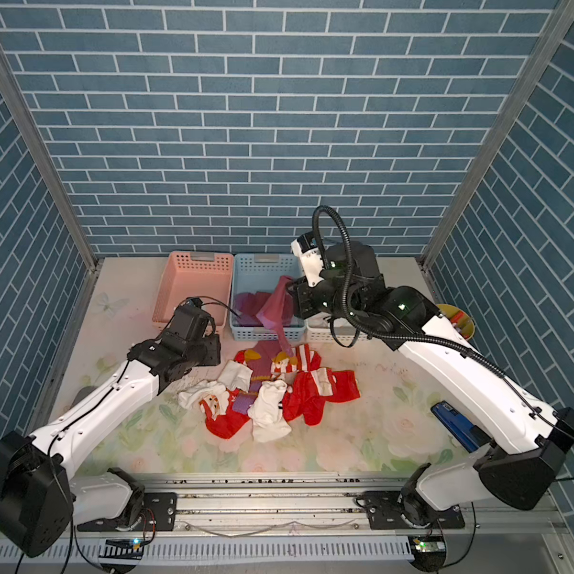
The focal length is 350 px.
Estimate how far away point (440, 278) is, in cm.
120.5
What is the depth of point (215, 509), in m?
0.769
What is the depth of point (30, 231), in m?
0.923
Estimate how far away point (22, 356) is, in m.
0.896
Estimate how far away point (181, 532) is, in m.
0.734
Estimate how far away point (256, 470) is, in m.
0.807
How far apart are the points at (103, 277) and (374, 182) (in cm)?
92.2
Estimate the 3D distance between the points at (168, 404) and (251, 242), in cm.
59.6
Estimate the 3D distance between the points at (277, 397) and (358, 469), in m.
0.244
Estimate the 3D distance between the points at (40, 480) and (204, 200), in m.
0.849
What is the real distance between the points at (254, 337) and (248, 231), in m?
0.368
